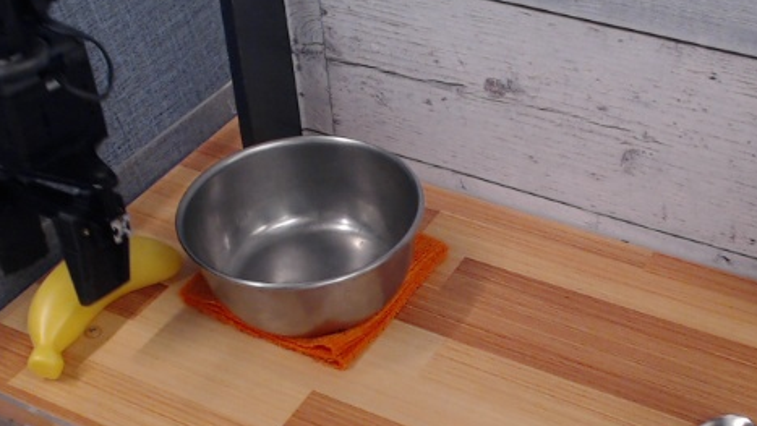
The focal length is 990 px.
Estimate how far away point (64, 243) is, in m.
0.43
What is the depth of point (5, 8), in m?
0.39
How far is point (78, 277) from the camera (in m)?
0.44
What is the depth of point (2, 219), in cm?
46.4
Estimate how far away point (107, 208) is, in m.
0.42
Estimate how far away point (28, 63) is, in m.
0.40
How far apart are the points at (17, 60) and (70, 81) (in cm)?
2.9
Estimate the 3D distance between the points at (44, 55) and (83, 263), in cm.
8.7
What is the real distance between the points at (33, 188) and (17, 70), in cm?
6.5
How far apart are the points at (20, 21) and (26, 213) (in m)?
0.11
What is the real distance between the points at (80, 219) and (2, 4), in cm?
8.8
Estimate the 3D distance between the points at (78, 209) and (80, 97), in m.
0.05
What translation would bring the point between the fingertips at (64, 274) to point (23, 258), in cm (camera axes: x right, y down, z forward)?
-2.3, -0.9, 0.8
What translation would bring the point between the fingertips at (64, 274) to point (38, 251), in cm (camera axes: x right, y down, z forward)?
-1.9, -1.2, 1.5
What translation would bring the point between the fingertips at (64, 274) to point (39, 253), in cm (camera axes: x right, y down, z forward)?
-1.9, -1.2, 1.6
